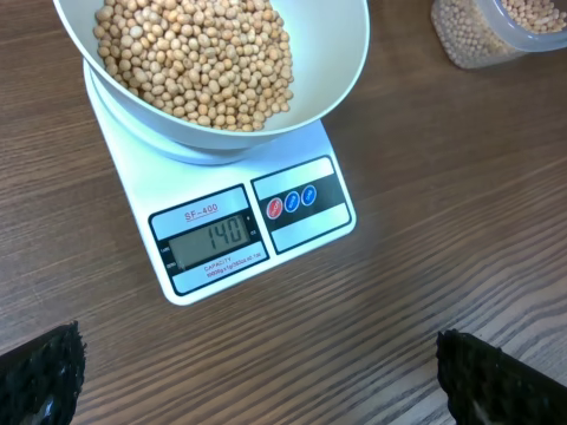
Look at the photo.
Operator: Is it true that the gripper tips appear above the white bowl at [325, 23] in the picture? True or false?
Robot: False.
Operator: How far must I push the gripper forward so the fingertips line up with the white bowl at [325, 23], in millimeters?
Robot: Roughly 210 mm.
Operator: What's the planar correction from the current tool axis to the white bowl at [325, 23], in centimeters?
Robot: The sideways and vertical offset from the gripper's axis to the white bowl at [325, 23] is 3.6 cm right and 7.4 cm up.
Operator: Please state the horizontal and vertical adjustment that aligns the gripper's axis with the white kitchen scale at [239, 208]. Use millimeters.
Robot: Aligning the claw with the white kitchen scale at [239, 208] in gripper coordinates takes 21 mm left and 40 mm down.
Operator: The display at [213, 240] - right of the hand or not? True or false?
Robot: False
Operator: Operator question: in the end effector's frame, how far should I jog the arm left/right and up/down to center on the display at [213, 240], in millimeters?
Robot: The in-plane displacement from the gripper axis to the display at [213, 240] amounts to 38 mm left and 56 mm down.
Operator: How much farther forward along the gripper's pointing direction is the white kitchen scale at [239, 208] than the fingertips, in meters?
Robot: The white kitchen scale at [239, 208] is 0.167 m ahead.
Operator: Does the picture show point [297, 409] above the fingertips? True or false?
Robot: False.
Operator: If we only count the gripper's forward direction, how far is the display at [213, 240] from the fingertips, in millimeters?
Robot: 150 mm along the approach axis.
